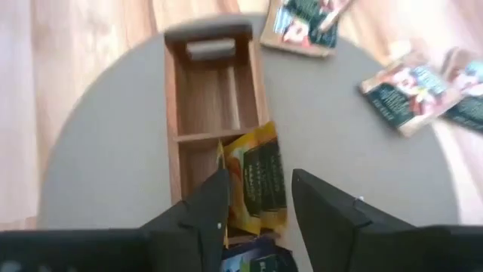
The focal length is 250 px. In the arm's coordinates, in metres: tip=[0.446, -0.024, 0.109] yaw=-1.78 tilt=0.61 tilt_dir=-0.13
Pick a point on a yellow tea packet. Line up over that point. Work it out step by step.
Yellow tea packet: at (256, 181)
Where the gripper would land: (260, 184)
Offset right in the picture ≈ -0.002 m
Offset up in the picture ≈ 0.002 m
Picture right, in the arm's axes = (cos(yaw), sin(yaw)) = (cos(-1.78), sin(-1.78)) = (-0.208, -0.978)
Picture up, in the arm's axes = (-sin(yaw), cos(yaw)) = (0.978, -0.208)
Move = offset right * picture right + offset up * picture up = -0.002 * (-0.208, -0.978) + 0.002 * (0.978, -0.208) = (0.002, 0.002) m
New position = tip + move = (0.446, -0.024) + (0.002, 0.002) = (0.448, -0.022) m
Distance to move = sqrt(0.002^2 + 0.002^2) = 0.003 m
Lined up already (within 0.02 m)? 0.003 < 0.02, so yes
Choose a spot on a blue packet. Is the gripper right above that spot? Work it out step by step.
Blue packet: at (253, 261)
Where the gripper would land: (260, 184)
Offset right in the picture ≈ -0.005 m
Offset up in the picture ≈ -0.047 m
Picture right, in the arm's axes = (cos(yaw), sin(yaw)) = (cos(-1.78), sin(-1.78)) = (-0.208, -0.978)
Picture up, in the arm's axes = (-sin(yaw), cos(yaw)) = (0.978, -0.208)
Move = offset right * picture right + offset up * picture up = -0.005 * (-0.208, -0.978) + (-0.047) * (0.978, -0.208) = (-0.045, 0.015) m
New position = tip + move = (0.446, -0.024) + (-0.045, 0.015) = (0.401, -0.009) m
Distance to move = sqrt((-0.045)^2 + 0.015^2) = 0.047 m
Lined up (within 0.02 m)? 0.047 >= 0.02, so no
